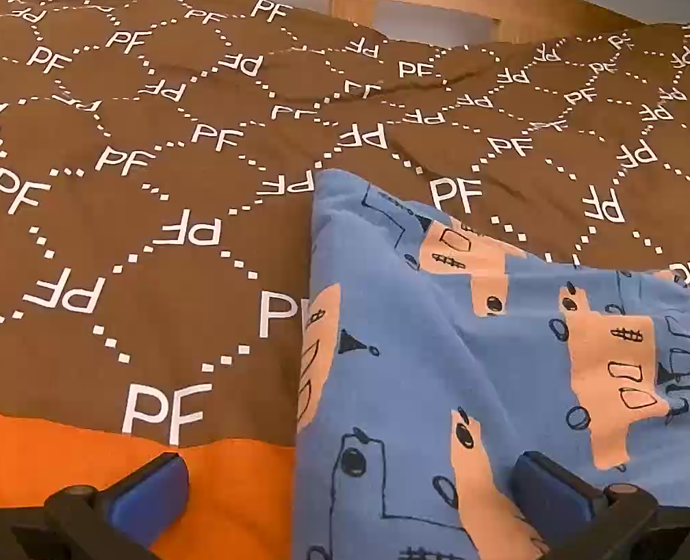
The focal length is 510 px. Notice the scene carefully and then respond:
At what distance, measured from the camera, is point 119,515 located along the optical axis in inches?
3.71

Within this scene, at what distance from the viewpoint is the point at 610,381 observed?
0.547ft

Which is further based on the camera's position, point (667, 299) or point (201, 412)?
point (667, 299)

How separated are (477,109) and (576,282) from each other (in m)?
0.225

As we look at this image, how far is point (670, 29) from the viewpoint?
427 mm

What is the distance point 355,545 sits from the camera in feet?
0.351

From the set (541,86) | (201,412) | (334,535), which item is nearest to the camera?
(334,535)

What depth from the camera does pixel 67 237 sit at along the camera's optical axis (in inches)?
8.43

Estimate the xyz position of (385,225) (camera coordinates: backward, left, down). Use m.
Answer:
(-0.220, -0.017, -0.024)

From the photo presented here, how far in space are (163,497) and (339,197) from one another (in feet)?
0.471

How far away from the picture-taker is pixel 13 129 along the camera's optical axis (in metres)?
0.234

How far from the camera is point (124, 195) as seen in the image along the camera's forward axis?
248mm

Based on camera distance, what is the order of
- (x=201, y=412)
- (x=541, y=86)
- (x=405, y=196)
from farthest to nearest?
(x=541, y=86) → (x=405, y=196) → (x=201, y=412)

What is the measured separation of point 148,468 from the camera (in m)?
0.119

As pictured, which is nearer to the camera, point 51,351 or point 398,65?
point 51,351

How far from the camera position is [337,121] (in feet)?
1.158

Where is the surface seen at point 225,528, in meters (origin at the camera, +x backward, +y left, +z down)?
(-0.133, 0.035, 0.072)

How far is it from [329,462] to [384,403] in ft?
0.083

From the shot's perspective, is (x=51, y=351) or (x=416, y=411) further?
(x=51, y=351)

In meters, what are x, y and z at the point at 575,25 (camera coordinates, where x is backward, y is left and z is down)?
(-0.505, -0.269, -0.311)

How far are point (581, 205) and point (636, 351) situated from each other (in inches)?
5.53

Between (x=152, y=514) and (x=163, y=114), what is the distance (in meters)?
0.283

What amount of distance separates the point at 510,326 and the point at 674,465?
8.1cm
